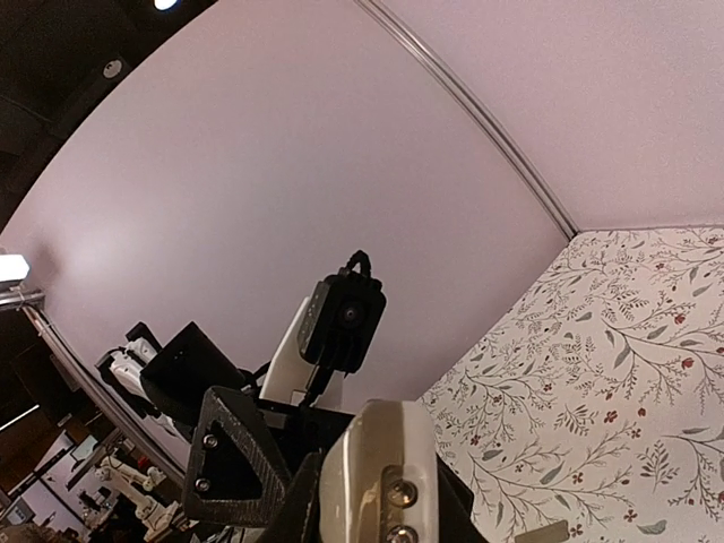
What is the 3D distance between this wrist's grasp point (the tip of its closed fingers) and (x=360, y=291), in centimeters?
11.9

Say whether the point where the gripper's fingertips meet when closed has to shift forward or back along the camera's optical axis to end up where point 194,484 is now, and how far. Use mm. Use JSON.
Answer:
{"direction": "forward", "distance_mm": 49}

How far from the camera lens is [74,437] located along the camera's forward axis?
124.30 inches

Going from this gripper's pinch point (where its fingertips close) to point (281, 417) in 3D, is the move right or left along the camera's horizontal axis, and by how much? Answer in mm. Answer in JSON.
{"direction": "left", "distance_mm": 46}

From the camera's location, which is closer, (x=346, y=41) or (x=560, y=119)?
(x=560, y=119)

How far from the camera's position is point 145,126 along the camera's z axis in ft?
2.247

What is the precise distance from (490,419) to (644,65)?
539mm

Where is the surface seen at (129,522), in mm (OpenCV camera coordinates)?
(-2269, 2437, 2709)

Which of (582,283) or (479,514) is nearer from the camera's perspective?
(479,514)

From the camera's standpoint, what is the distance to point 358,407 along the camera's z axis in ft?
2.534

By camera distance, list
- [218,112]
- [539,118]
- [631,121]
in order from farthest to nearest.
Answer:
[218,112], [539,118], [631,121]

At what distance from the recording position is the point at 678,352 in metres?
0.326

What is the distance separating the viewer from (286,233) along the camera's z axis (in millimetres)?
738

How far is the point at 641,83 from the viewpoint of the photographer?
1.263ft

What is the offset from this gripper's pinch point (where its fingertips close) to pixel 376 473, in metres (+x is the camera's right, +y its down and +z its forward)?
(0.001, -0.019, -0.035)

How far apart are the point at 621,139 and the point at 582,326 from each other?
0.303 metres

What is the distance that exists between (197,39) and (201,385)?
0.778 meters

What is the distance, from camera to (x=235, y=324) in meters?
0.736

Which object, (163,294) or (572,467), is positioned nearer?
(572,467)

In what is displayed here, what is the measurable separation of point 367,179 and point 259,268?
27.5cm

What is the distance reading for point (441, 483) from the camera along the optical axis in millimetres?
76

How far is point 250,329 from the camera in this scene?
74.0 centimetres

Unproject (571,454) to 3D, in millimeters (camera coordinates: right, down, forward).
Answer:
(229, 202, 350)

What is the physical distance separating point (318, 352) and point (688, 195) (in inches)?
23.32

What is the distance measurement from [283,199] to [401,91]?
0.336 m

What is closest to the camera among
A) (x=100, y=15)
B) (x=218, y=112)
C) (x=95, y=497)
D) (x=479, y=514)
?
(x=479, y=514)

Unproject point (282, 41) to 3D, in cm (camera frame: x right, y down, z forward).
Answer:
(-17.4, -48.8, 71.2)
